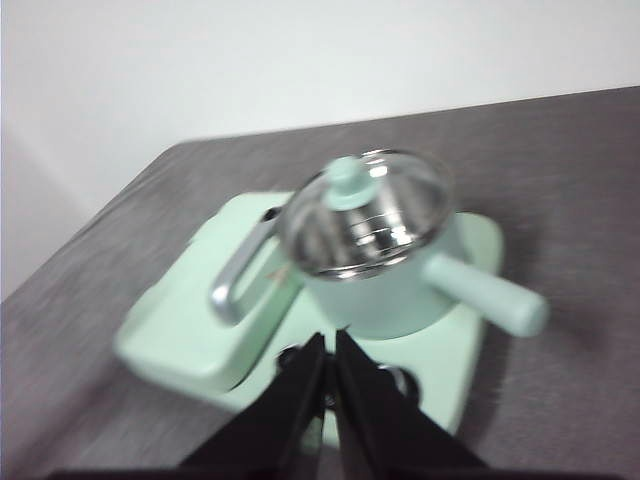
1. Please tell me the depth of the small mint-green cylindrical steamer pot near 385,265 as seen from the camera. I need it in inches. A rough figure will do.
roughly 13 inches
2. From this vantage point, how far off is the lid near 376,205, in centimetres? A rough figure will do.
roughly 38 centimetres
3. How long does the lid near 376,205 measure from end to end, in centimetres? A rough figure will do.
roughly 15 centimetres
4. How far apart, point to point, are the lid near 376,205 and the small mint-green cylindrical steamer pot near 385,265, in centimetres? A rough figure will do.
roughly 7 centimetres
